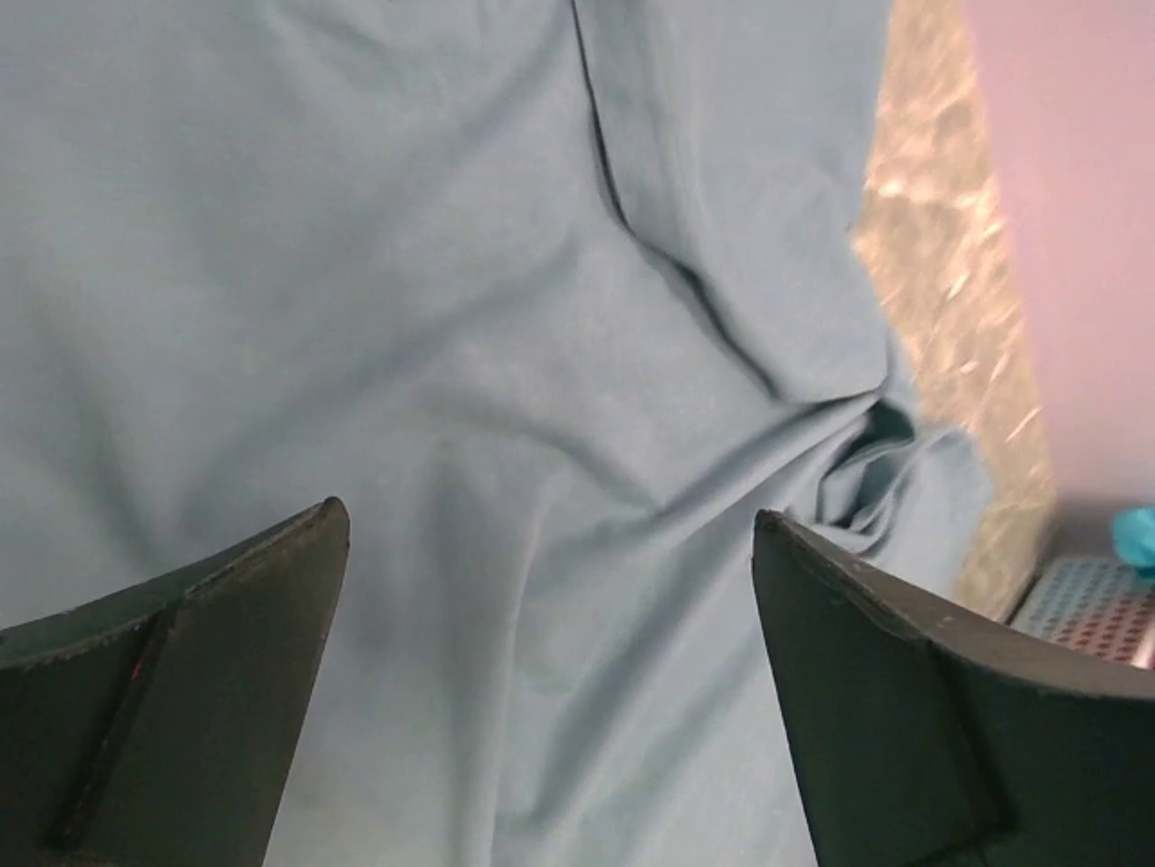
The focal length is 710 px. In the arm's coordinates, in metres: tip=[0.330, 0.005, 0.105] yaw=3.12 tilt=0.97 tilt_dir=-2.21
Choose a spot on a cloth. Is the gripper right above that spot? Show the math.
Cloth: at (495, 271)
Going straight down, the gripper lands at: (359, 459)
Gap right in the picture ≈ 0.049 m
Gap up in the picture ≈ 0.061 m
Picture right, in the arm's axes = (cos(yaw), sin(yaw)) = (cos(3.12), sin(3.12)) = (-1.000, 0.022)
Picture up, in the arm's axes = (-sin(yaw), cos(yaw)) = (-0.022, -1.000)
Move = gap right · picture right + gap up · picture up = 0.049 · (-1.000, 0.022) + 0.061 · (-0.022, -1.000) = (-0.050, -0.060) m
New position = tip + move = (0.330, 0.005) + (-0.050, -0.060) = (0.280, -0.055) m
Distance to move = √((-0.050)² + (-0.060)²) = 0.078 m
Lined up (within 0.02 m)? 0.078 ≥ 0.02, so no
